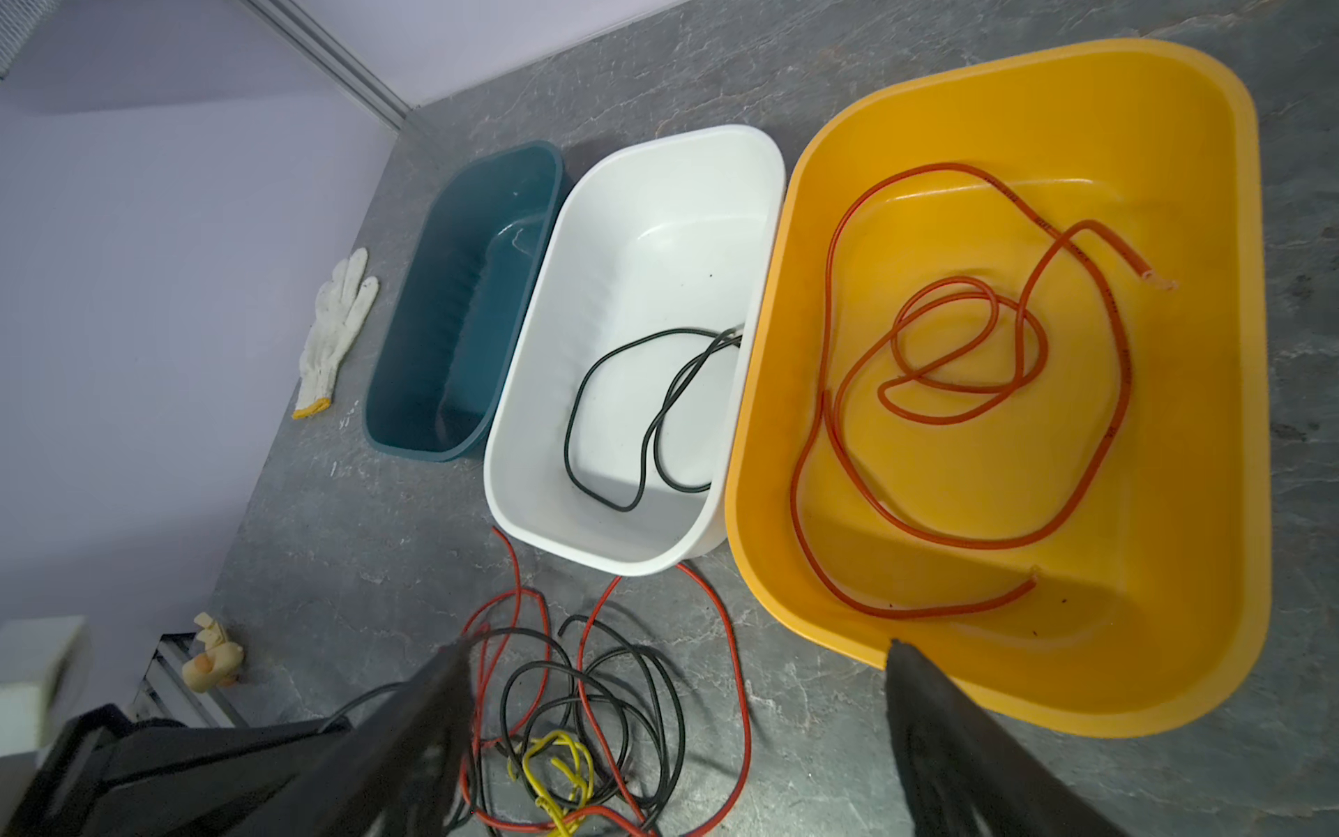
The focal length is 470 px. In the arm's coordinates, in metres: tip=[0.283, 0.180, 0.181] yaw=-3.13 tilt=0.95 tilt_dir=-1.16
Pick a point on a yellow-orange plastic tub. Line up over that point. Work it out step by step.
Yellow-orange plastic tub: at (1113, 129)
Where the gripper would land: (801, 638)
Gap right in the image ≈ 0.151 m
Gap up in the image ≈ 0.192 m
Image right, in the arm's axes = (cos(yaw), sin(yaw)) = (cos(-3.13), sin(-3.13)) = (-1.000, -0.012)
Image up, in the arm's axes = (-sin(yaw), cos(yaw)) = (0.012, -1.000)
Move = gap right × image right + gap up × image up = 0.151 × (-1.000, -0.012) + 0.192 × (0.012, -1.000) = (-0.149, -0.194) m
Target = tip + move = (0.283, 0.180) + (-0.149, -0.194) = (0.134, -0.014) m
Distance to move = √((-0.149)² + (-0.194)²) = 0.245 m
Lined up already (within 0.02 m)? 0.245 ≥ 0.02, so no
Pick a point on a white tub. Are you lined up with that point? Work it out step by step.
White tub: at (657, 257)
Where the gripper would land: (801, 638)
Gap right in the image ≈ -0.098 m
Gap up in the image ≈ 0.242 m
Image right, in the arm's axes = (cos(yaw), sin(yaw)) = (cos(-3.13), sin(-3.13)) = (-1.000, -0.012)
Image up, in the arm's axes = (-sin(yaw), cos(yaw)) = (0.012, -1.000)
Move = gap right × image right + gap up × image up = -0.098 × (-1.000, -0.012) + 0.242 × (0.012, -1.000) = (0.101, -0.241) m
Target = tip + move = (0.283, 0.180) + (0.101, -0.241) = (0.384, -0.061) m
Distance to move = √(0.101² + (-0.241)²) = 0.261 m
Lined up (within 0.02 m)? 0.261 ≥ 0.02, so no
